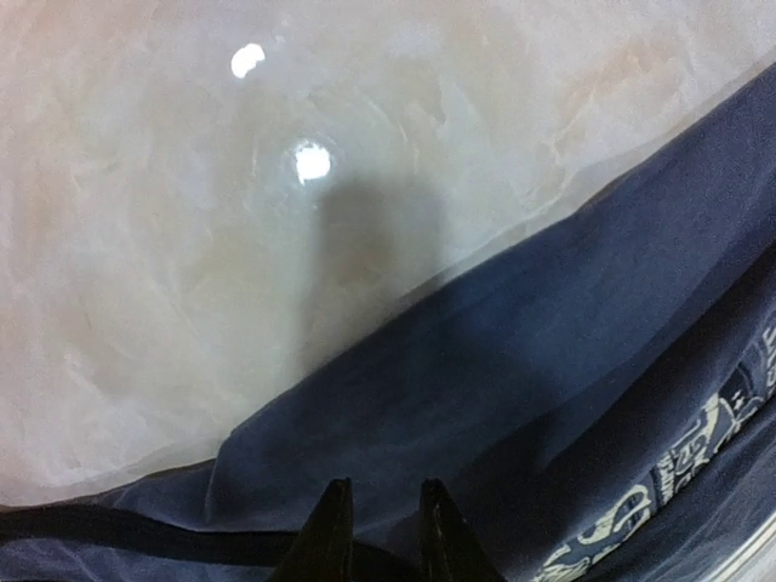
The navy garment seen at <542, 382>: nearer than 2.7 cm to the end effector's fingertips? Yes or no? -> no
